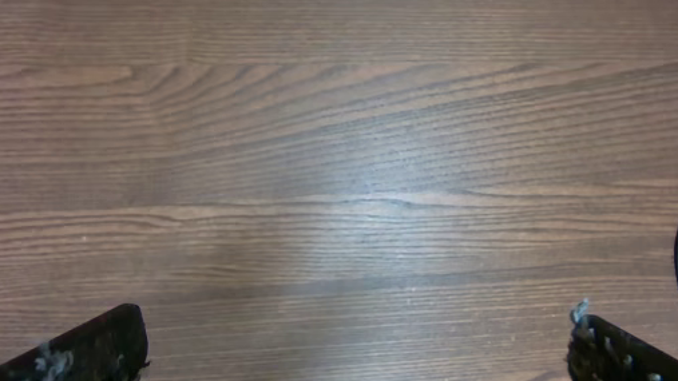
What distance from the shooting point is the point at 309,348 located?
14.39 inches

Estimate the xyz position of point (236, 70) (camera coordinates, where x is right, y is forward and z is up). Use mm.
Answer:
(-91, 390, 107)

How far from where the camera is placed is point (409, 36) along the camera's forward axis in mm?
403

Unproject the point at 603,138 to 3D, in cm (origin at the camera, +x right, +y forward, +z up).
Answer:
(25.6, 40.2, 5.0)

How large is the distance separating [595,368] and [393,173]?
30.7cm

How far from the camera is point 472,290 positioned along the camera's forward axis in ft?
1.241

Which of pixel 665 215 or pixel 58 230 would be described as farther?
pixel 665 215

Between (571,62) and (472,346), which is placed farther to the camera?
(571,62)

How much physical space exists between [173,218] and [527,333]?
32.1 centimetres

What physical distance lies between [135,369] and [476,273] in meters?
0.331

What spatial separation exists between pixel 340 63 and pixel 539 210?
22.8 centimetres

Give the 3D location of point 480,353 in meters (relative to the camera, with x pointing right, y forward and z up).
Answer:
(0.123, 0.372, -0.141)

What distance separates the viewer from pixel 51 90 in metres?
0.379

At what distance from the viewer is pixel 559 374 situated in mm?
374

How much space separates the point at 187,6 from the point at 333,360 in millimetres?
336

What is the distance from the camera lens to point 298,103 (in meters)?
0.390

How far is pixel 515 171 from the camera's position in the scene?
393 mm

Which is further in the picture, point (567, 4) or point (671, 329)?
point (567, 4)

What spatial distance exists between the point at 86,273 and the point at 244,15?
257mm

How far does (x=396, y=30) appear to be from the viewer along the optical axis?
404 mm

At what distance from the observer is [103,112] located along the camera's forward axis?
379mm
